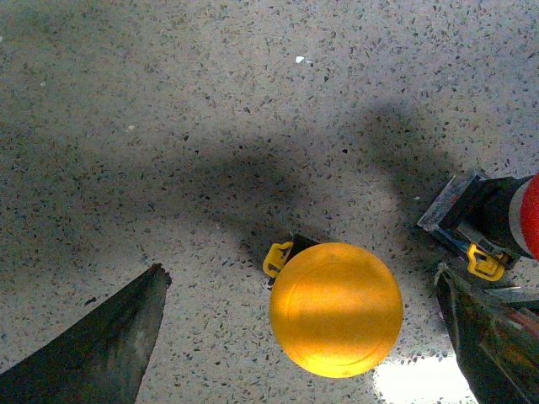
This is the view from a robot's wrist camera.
* **the yellow button at (336, 308) grip opening (centimeters):** 4
* **lens-to-yellow button at (336, 308) distance (centimeters):** 9
* **depth of the red button at (530, 214) (centimeters):** 9
